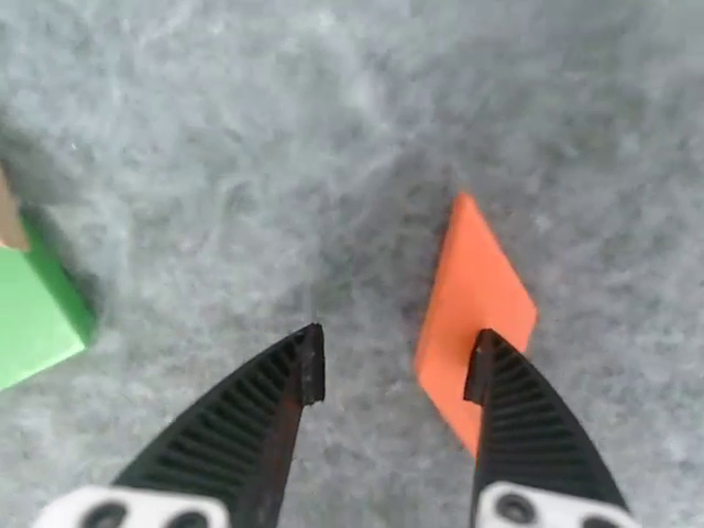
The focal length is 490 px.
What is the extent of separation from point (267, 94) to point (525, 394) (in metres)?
0.086

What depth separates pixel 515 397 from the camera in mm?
99

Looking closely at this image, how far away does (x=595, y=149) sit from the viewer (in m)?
0.119

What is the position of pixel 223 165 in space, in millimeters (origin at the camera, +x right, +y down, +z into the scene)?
(-33, -24, 119)

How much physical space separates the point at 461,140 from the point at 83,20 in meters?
0.089

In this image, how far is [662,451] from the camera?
0.476ft

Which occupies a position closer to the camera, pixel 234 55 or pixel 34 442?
pixel 234 55

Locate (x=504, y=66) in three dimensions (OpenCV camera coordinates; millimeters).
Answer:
(32, -45, 113)

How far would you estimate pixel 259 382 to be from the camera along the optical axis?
4.05 inches

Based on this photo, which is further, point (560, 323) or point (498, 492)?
point (560, 323)

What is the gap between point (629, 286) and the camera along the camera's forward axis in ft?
0.424

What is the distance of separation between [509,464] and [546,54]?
8.8 centimetres

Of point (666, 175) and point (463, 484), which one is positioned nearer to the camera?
point (666, 175)

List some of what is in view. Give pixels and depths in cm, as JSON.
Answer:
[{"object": "orange parallelogram", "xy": [476, 298], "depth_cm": 12.6}]

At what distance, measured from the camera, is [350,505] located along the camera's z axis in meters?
0.148

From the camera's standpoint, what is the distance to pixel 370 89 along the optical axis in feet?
0.374

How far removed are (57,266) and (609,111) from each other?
0.456ft

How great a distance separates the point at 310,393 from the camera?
4.53 inches
